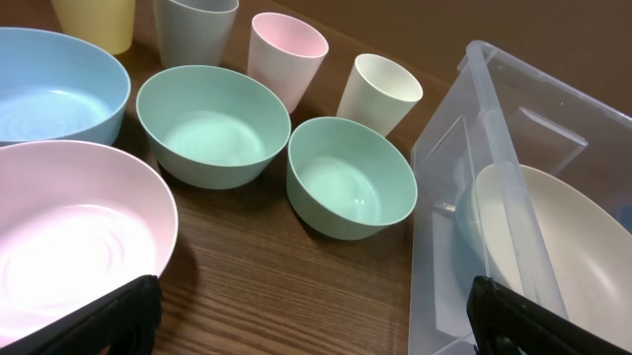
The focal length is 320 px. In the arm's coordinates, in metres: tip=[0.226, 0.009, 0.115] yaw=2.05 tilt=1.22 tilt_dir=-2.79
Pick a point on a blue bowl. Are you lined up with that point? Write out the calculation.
Blue bowl: at (64, 80)
Where the gripper would land if lowered vertically: below the image
Gap right in the image ≈ -0.185 m
Gap up in the image ≈ 0.200 m
Image right, in the arm's axes = (cos(yaw), sin(yaw)) = (cos(2.05), sin(2.05)) = (-0.461, 0.887)
Image up, in the arm's axes = (-sin(yaw), cos(yaw)) = (-0.887, -0.461)
Move = gap right × image right + gap up × image up = -0.185 × (-0.461, 0.887) + 0.200 × (-0.887, -0.461) = (-0.092, -0.256) m
Goal = tip + move = (0.226, 0.009) + (-0.092, -0.256) = (0.134, -0.247) m
Length of the move = √((-0.092)² + (-0.256)²) = 0.272 m
Lined up (within 0.02 m)? 0.272 ≥ 0.02, so no
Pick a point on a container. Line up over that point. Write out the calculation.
Container: at (560, 144)
Where the gripper would land if lowered vertically: below the image
Gap right in the image ≈ 0.314 m
Gap up in the image ≈ 0.238 m
Image right, in the arm's axes = (cos(yaw), sin(yaw)) = (cos(2.05), sin(2.05)) = (-0.461, 0.887)
Image up, in the arm's axes = (-sin(yaw), cos(yaw)) = (-0.887, -0.461)
Move = gap right × image right + gap up × image up = 0.314 × (-0.461, 0.887) + 0.238 × (-0.887, -0.461) = (-0.356, 0.169) m
Goal = tip + move = (0.226, 0.009) + (-0.356, 0.169) = (-0.130, 0.178) m
Length of the move = √((-0.356)² + 0.169²) = 0.394 m
Lined up already (within 0.02 m)? 0.394 ≥ 0.02, so no
